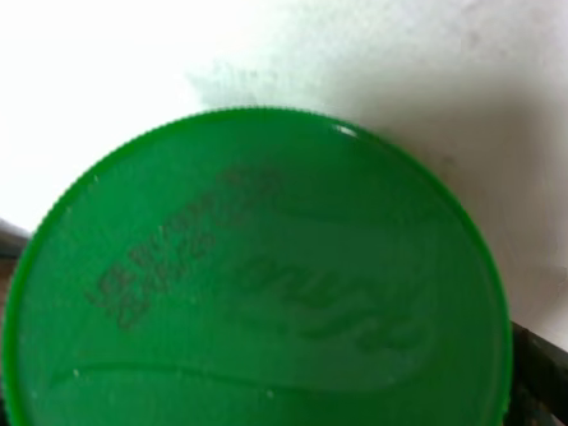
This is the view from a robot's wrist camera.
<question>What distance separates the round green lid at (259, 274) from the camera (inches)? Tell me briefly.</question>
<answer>Maybe 3 inches.</answer>
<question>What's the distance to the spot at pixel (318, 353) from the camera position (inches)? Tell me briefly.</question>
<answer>I'd say 3 inches.</answer>
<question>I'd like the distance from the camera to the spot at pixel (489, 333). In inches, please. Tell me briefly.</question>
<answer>3 inches, roughly.</answer>
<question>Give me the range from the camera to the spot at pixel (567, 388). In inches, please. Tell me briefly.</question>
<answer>Close to 3 inches.</answer>
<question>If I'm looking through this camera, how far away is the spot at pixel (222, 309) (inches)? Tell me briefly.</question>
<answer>The spot at pixel (222, 309) sits about 3 inches away.</answer>
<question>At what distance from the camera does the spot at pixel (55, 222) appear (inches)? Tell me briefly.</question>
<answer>Roughly 3 inches.</answer>
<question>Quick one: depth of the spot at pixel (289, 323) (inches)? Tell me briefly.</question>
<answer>The camera is 3 inches from the spot at pixel (289, 323).</answer>
